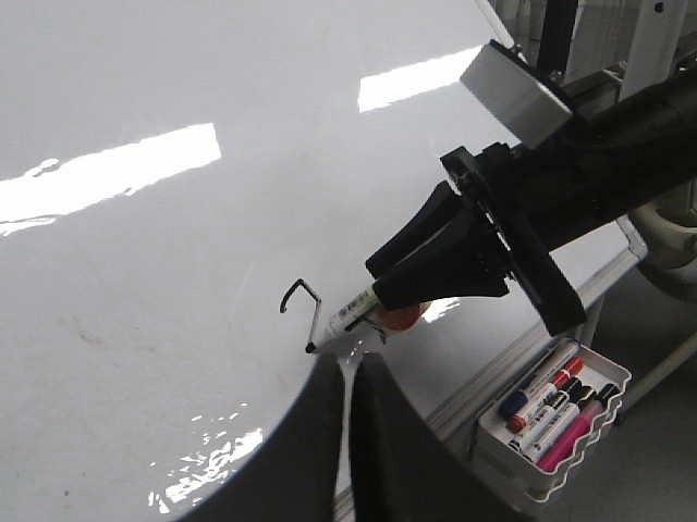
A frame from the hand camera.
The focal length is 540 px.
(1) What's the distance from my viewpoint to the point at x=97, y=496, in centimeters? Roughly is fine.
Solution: It's about 26 cm away.
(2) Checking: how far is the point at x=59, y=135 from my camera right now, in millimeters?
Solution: About 305 mm.
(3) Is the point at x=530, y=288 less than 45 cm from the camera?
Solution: Yes
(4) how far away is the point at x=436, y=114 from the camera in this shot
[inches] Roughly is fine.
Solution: 19 in or so.
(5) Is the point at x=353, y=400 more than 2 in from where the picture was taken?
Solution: Yes
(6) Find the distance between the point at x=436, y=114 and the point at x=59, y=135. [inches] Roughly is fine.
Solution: Somewhere around 12 in.
